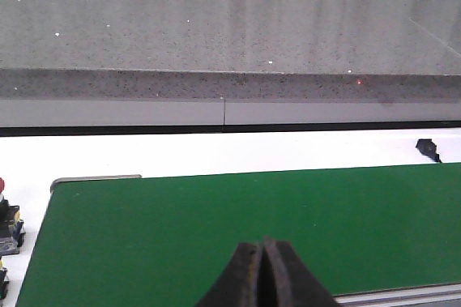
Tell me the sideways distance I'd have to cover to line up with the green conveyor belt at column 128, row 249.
10.2 centimetres left

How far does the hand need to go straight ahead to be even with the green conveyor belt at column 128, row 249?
18.4 centimetres

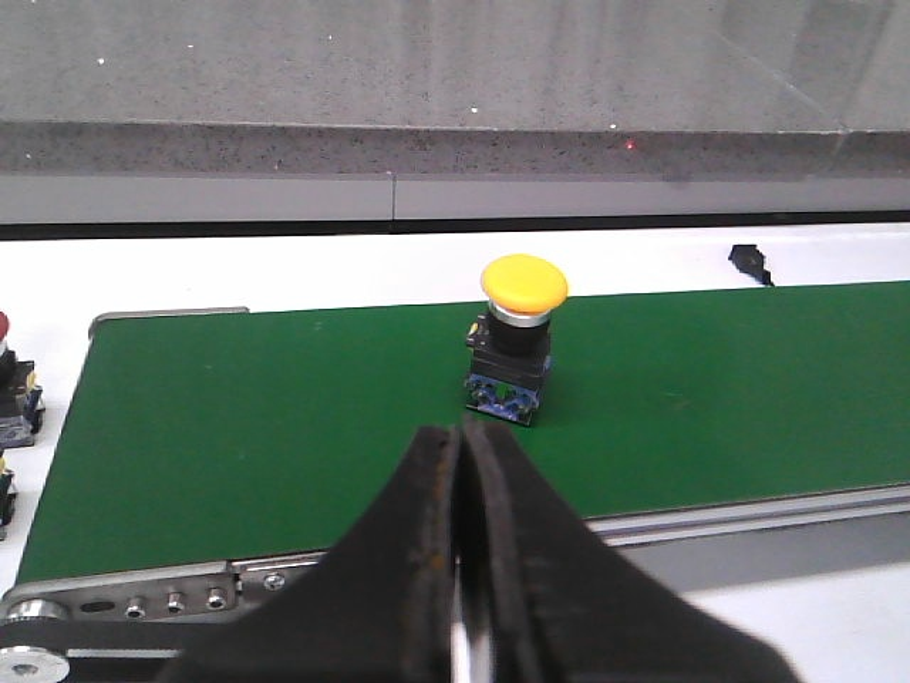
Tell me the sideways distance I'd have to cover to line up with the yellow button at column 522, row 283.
3.3 centimetres right

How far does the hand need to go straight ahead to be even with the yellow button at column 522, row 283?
19.8 centimetres

